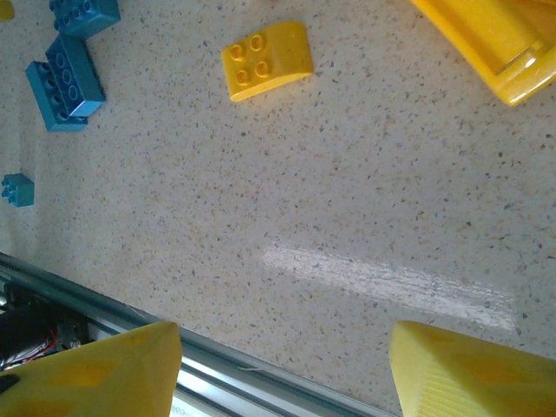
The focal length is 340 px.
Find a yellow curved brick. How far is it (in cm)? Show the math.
Position in the image: (266, 59)
Opposite edges: (225, 74), (309, 43)
Apparent size = sqrt((309 - 225)^2 + (74 - 43)^2) = 90 px
Actual size: about 5.9 cm
Distance = focal length * actual size / apparent size = 340 * 5.9 / 90 = 22.3 cm
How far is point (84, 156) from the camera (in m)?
0.359
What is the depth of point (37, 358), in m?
0.463
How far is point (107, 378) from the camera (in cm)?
6.3
